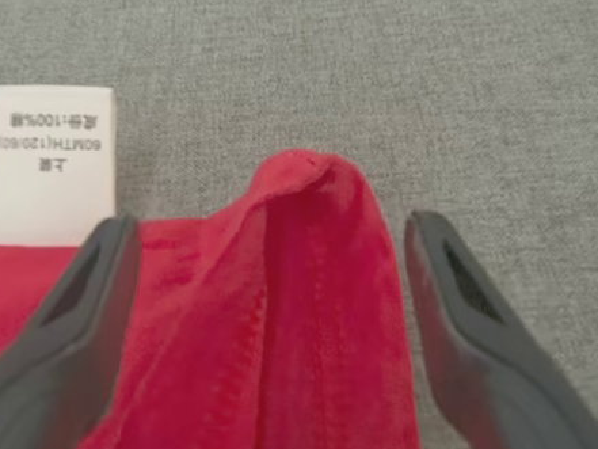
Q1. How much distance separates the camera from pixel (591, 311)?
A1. 11.7 cm.

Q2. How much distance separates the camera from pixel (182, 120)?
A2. 15.3 cm.

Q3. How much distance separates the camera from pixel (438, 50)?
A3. 15.7 cm.

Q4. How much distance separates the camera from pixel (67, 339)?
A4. 8.3 cm.

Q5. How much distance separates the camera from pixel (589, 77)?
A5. 14.7 cm.

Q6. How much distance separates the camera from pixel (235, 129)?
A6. 14.9 cm.

